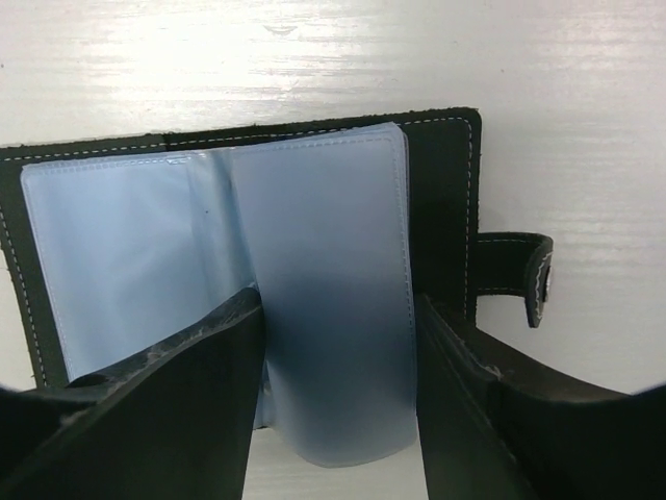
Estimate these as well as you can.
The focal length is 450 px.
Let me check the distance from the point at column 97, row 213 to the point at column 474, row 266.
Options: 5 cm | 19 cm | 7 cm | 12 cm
12 cm
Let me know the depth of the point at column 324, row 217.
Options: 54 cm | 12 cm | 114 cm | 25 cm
12 cm
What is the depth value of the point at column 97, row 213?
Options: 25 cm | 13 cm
13 cm
